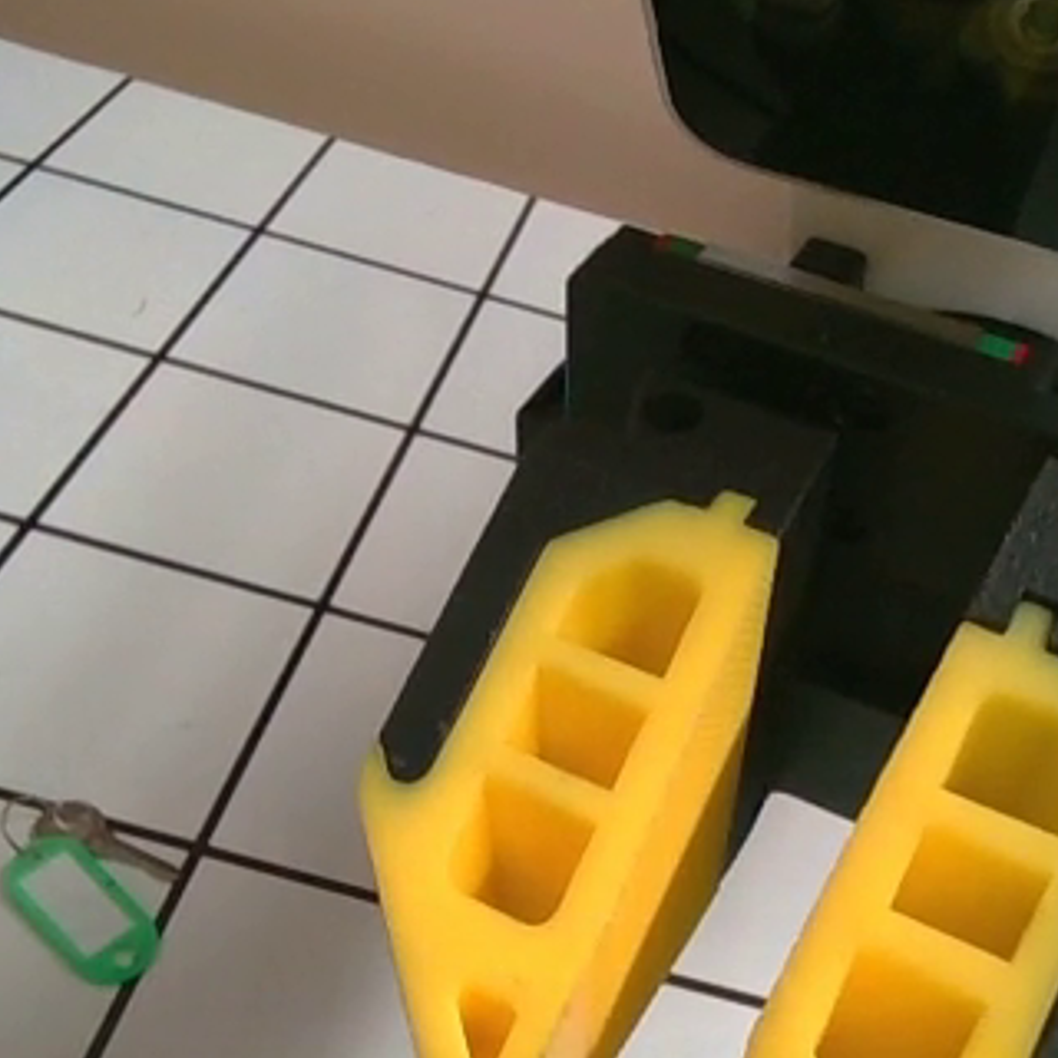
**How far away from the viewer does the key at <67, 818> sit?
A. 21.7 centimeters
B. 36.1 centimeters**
B

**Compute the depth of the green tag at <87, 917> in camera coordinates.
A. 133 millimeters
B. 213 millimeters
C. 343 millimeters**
C

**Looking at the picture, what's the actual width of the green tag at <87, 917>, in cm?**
2.3 centimeters

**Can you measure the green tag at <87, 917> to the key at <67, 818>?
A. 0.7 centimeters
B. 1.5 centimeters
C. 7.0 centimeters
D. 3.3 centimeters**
D

